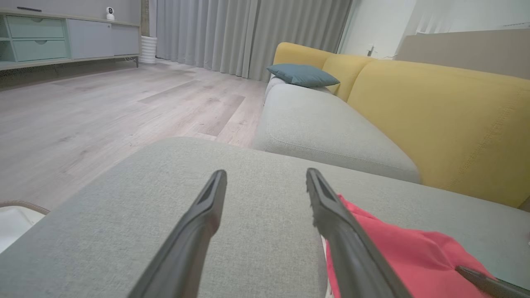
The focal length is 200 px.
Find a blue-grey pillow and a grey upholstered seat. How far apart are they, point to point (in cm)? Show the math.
Blue-grey pillow: at (304, 75), depth ≈ 161.8 cm
Grey upholstered seat: at (157, 206), depth ≈ 26.2 cm
Offset in the image plane ≈ 85.4 cm
Depth offset = 161.8 - 26.2 = 135.6 cm
Total distance = sqrt(offset in the image plane^2 + depth offset^2) = sqrt(85.4^2 + 135.6^2) = 160.3 cm
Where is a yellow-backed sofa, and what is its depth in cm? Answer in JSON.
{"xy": [434, 120], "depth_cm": 70.5}
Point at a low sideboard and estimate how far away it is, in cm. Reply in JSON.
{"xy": [62, 41], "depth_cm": 154.6}
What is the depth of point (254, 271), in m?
0.21
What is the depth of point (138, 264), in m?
0.20
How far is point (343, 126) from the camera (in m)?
0.78
